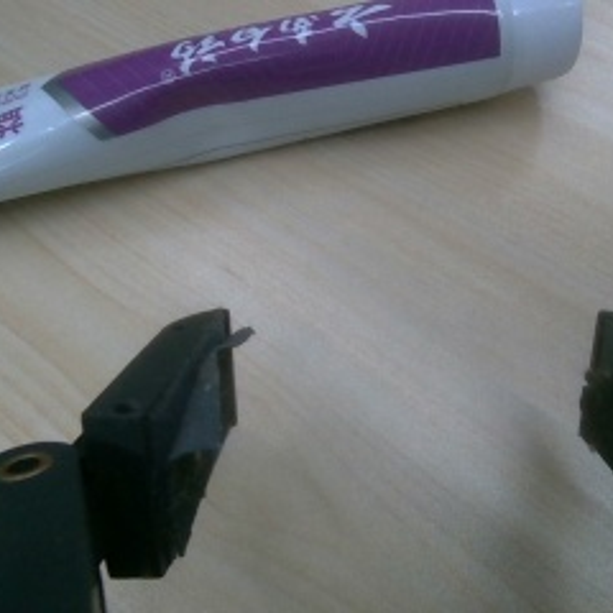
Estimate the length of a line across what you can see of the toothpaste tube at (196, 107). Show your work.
True size ~ 2.9 cm
Edge pixels: (182, 42), (208, 159)
Apparent size = sqrt((208 - 182)**2 + (159 - 42)**2) = 120 px
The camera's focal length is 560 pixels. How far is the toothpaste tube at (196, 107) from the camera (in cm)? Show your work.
Distance from the camera = focal length * true size / apparent size = 560 * 2.9 / 120 = 13.5 cm
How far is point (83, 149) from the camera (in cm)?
13.6
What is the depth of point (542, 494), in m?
0.118
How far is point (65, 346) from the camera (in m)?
0.135
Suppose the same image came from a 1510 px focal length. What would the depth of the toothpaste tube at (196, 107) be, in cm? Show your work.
Distance from the camera = focal length * true size / apparent size = 1510 * 2.9 / 120 = 36.5 cm
